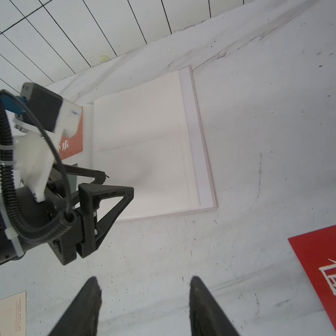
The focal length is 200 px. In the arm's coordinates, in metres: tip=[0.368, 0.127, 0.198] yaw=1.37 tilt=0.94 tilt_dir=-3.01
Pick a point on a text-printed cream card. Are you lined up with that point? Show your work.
Text-printed cream card: pixel (2, 323)
Where the gripper would land if it went straight down: (203, 275)
Error right in the picture ≈ -0.368 m
Error up in the picture ≈ -0.081 m
Picture right, in the arm's axes = (cos(yaw), sin(yaw)) = (cos(1.37), sin(1.37)) = (0.199, 0.980)
Picture up, in the arm's axes = (-sin(yaw), cos(yaw)) = (-0.980, 0.199)
Move = error right × picture right + error up × picture up = -0.368 × (0.199, 0.980) + (-0.081) × (-0.980, 0.199) = (0.006, -0.377) m
New position = tip + move = (0.368, 0.127) + (0.006, -0.377) = (0.374, -0.250) m
Length of the move = √(0.006² + (-0.377)²) = 0.377 m
Lined up (within 0.02 m)? 0.377 ≥ 0.02, so no
